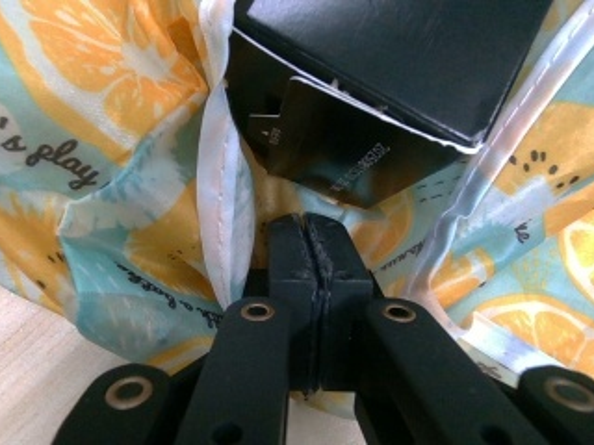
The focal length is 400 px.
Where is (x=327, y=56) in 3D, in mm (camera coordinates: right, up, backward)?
(5, 27, -67)

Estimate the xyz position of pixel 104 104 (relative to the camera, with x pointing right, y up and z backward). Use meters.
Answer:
(-0.041, 0.025, -0.083)

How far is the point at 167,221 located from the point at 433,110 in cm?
6.1

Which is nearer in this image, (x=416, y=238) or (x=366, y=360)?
(x=366, y=360)

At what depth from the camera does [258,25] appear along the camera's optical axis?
0.07 m

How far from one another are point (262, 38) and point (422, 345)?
5.5 cm

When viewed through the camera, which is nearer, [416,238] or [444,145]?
[444,145]

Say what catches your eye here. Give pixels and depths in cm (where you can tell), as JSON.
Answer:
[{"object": "bag", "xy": [62, 167]}, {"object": "box", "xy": [394, 76], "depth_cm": 6.8}]

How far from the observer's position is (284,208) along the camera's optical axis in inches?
3.93

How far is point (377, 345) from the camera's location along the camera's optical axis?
2.52 inches

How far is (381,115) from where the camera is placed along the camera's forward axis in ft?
0.23

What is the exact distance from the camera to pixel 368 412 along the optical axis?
0.07 m

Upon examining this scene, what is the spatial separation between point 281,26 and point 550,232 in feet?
0.32

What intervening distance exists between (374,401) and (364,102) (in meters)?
0.05

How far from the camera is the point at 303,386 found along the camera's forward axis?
0.258 ft

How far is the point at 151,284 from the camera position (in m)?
0.10

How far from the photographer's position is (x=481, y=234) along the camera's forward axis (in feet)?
0.37
